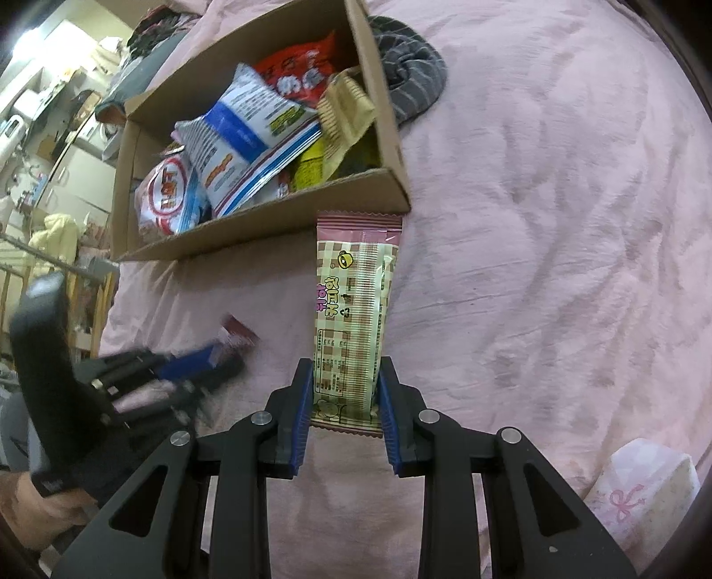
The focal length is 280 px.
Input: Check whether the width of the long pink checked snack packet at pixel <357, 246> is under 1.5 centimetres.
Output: No
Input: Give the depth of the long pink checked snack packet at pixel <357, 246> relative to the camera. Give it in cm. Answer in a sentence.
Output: The long pink checked snack packet at pixel <357, 246> is at a depth of 10.8 centimetres.
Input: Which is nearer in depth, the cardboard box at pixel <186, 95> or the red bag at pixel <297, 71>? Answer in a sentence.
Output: Of the cardboard box at pixel <186, 95> and the red bag at pixel <297, 71>, the one in front from the camera's view is the red bag.
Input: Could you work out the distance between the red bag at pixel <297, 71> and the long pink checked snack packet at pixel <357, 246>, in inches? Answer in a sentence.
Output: The distance of the red bag at pixel <297, 71> from the long pink checked snack packet at pixel <357, 246> is about 7.1 inches.
